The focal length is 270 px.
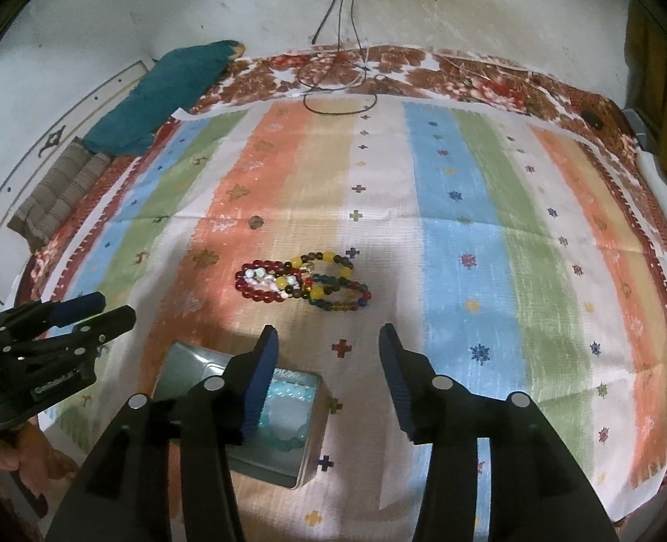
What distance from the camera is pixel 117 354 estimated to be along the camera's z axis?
0.843 ft

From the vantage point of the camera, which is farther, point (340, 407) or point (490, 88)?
point (490, 88)

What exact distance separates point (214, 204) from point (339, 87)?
0.481 m

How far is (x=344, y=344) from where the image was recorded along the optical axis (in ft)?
0.855

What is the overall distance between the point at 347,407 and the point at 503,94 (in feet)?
2.847

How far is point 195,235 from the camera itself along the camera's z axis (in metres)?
0.356

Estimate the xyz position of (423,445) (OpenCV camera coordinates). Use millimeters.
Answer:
(79, 154, 192)

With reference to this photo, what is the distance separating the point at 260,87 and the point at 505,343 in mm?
854

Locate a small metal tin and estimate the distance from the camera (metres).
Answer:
(310, 437), 0.163 metres

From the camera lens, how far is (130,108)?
54.6cm

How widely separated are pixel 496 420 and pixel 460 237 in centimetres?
28.8

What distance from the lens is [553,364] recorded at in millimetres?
210

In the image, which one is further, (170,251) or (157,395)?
(170,251)

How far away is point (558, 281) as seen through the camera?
26.4 centimetres

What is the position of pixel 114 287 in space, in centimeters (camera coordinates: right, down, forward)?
(-34.5, 2.6, 32.2)

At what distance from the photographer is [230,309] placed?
0.289 m

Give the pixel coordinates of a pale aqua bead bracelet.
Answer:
(290,415)

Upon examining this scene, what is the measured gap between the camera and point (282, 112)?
542 millimetres

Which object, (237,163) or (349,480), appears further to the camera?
(237,163)
